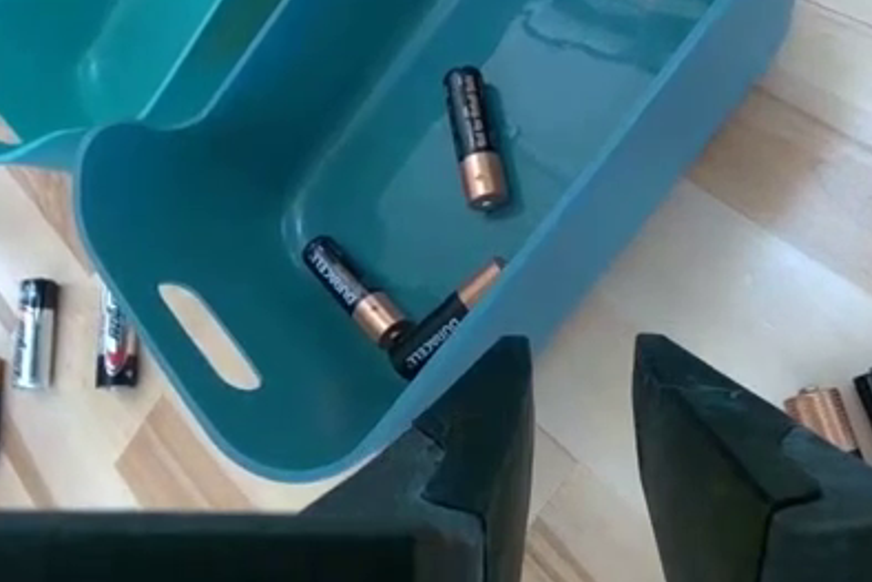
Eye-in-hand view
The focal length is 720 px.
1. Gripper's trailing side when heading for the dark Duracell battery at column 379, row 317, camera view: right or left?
Right
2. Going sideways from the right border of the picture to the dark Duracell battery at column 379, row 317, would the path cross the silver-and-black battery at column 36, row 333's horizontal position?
No
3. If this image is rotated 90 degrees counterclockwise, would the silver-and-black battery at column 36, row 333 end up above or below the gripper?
Below
